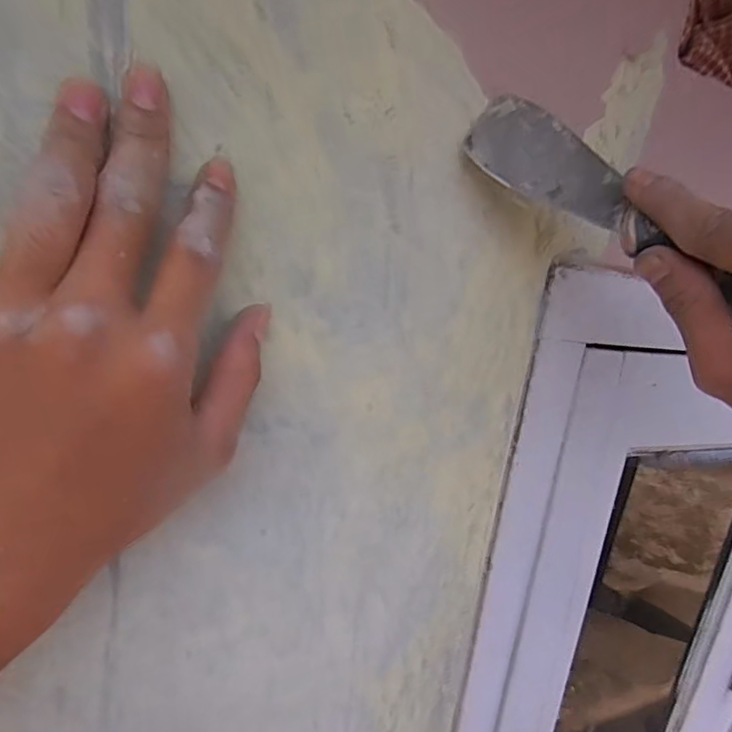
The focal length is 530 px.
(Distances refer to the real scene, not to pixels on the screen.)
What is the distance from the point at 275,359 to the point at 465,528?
0.539ft

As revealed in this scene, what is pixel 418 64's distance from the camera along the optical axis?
259 mm

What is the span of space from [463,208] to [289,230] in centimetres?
8.9

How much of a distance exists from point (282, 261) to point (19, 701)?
0.243 meters

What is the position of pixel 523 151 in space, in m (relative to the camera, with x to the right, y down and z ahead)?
(0.074, -0.097, 0.265)

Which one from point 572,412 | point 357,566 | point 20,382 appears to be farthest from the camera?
point 572,412

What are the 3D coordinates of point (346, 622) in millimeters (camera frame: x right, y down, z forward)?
(-12, 157, 304)

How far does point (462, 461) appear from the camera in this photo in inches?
12.31

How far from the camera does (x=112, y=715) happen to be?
0.848 feet

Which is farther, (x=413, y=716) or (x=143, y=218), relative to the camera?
(x=413, y=716)

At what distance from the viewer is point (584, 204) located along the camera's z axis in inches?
10.12

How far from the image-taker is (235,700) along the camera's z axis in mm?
285

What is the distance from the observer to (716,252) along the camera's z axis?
21.9 cm

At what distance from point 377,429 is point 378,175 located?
123mm

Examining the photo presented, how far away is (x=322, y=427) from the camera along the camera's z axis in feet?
0.898

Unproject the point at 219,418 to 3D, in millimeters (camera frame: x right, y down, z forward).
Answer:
(-57, 23, 213)

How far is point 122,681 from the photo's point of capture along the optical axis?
259 millimetres

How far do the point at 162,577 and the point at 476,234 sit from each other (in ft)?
0.771

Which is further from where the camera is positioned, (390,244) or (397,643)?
(397,643)

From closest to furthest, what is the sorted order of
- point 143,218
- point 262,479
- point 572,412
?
point 143,218
point 262,479
point 572,412

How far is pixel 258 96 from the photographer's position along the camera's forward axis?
237 millimetres

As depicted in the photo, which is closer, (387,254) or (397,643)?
(387,254)

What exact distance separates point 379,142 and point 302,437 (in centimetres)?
14.0
